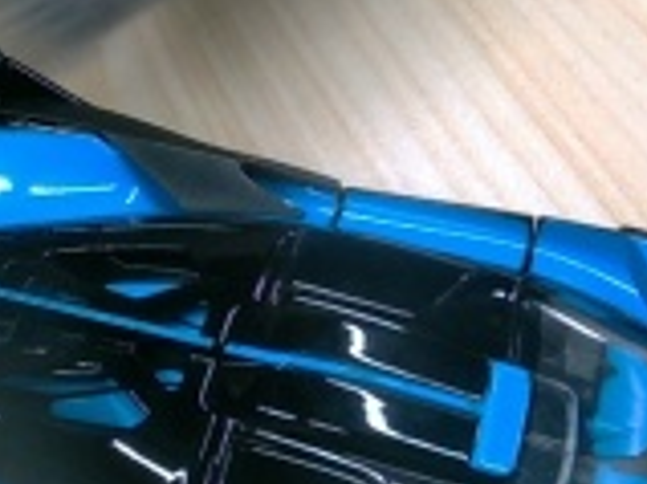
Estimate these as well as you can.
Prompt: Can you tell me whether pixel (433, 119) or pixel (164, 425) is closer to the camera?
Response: pixel (164, 425)

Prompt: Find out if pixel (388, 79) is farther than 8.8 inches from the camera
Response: No

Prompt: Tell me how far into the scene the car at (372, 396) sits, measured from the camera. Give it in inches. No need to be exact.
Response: 3

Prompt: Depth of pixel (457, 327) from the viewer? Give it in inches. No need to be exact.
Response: 4

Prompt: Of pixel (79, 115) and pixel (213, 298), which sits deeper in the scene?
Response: pixel (79, 115)

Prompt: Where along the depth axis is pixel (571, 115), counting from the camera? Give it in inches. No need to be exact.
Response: 6

